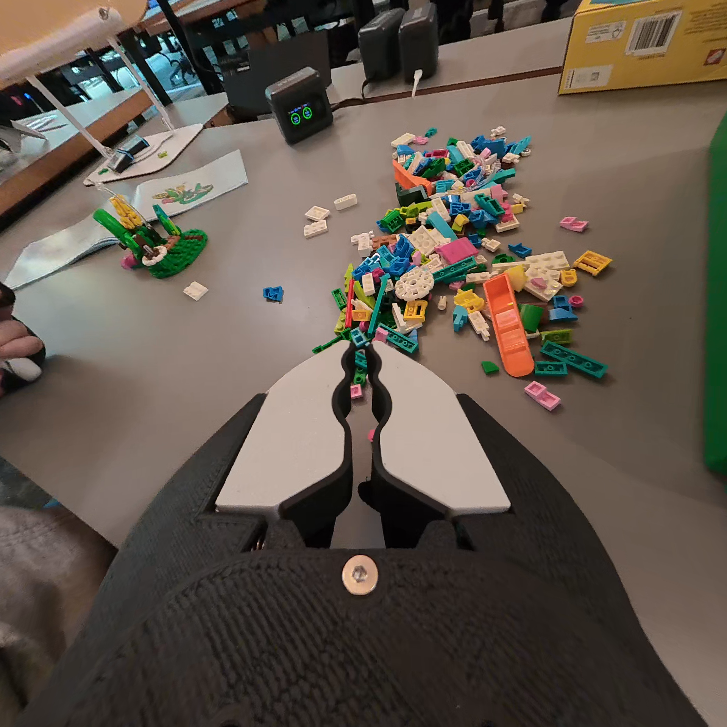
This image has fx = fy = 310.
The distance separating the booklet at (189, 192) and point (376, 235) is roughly 33.6 centimetres.
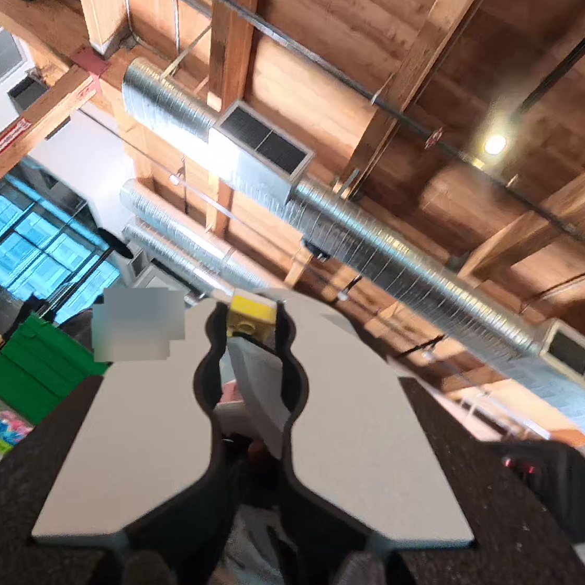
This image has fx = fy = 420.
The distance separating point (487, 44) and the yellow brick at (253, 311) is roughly 297.3 centimetres.
